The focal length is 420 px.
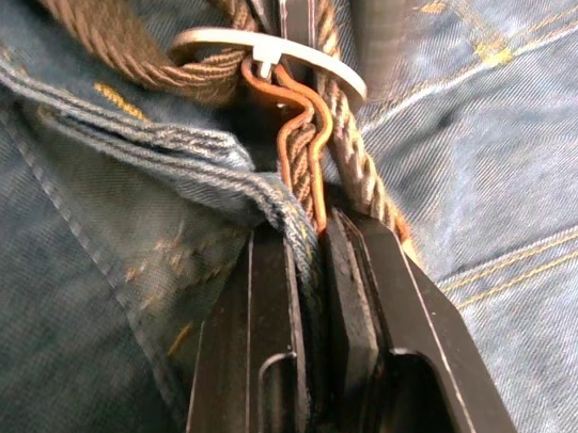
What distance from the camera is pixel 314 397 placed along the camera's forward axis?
6.8 cm

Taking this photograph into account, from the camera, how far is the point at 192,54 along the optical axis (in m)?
0.09

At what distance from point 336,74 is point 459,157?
63mm

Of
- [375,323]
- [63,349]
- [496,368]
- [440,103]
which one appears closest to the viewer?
[375,323]

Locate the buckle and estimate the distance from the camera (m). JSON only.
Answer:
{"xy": [270, 50], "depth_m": 0.087}

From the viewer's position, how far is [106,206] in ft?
0.31

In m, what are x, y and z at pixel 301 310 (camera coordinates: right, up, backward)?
(0.002, -0.016, -0.071)

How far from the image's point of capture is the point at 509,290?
12.9cm

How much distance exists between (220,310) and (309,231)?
2.2 cm

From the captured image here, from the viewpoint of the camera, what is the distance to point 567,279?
0.450 feet

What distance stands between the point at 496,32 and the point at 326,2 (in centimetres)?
10.5

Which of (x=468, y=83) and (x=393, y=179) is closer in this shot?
(x=393, y=179)

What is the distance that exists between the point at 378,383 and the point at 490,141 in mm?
112

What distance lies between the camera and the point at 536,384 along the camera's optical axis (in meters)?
0.12

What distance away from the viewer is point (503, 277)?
0.425ft

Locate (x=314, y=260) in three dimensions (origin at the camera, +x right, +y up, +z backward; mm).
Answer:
(4, -8, -74)

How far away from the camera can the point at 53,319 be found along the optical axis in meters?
0.09

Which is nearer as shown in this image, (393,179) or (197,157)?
(197,157)
